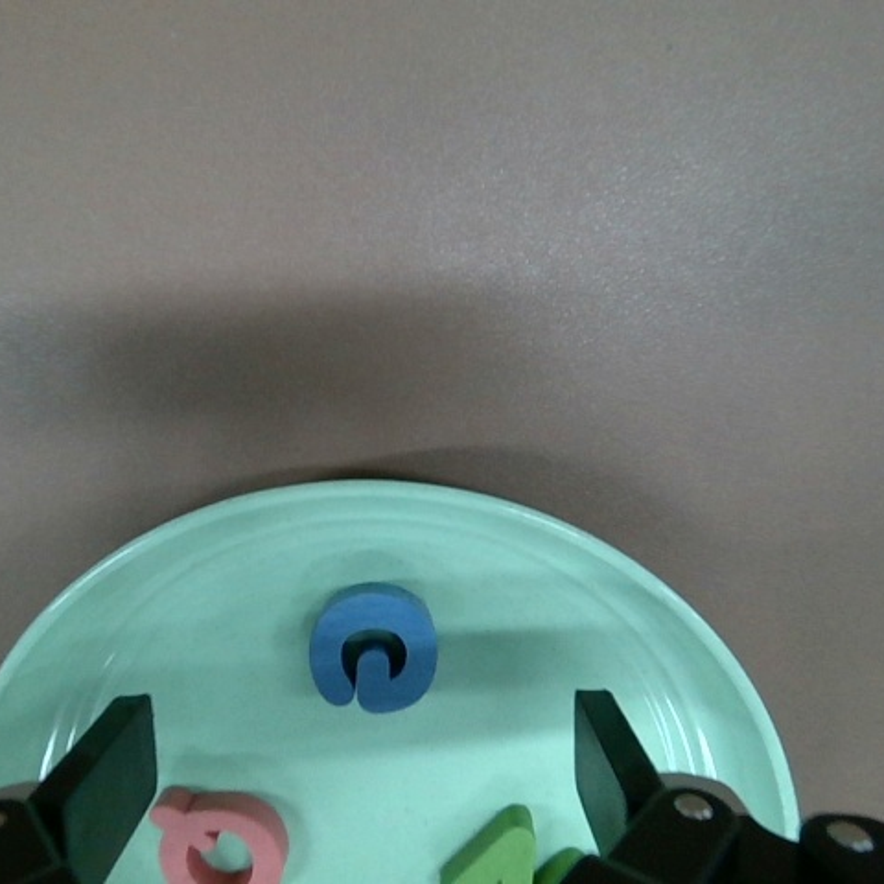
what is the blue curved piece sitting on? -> a mint green plate
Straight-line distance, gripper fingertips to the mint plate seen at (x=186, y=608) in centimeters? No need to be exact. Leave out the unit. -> 5
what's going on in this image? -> A black two-fingered gripper hovers over a mint green plate holding blue, pink and green letter-like pieces, on a plain grey-brown surface.
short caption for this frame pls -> Gripper above colorful shapes
